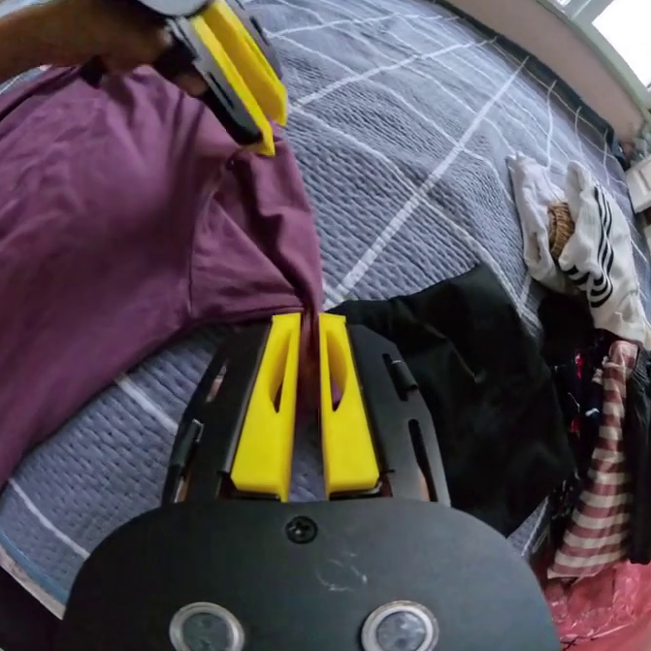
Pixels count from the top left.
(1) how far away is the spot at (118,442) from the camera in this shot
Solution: 0.161 m
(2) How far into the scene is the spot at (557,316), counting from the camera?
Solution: 0.289 m
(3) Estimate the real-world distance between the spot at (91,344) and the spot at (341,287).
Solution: 0.210 m
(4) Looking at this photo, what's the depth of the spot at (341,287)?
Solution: 0.233 m
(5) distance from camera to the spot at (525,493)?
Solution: 0.212 m
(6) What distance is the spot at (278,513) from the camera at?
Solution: 0.048 m
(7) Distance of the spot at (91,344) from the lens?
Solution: 0.161 m
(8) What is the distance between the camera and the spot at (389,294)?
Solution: 0.243 m
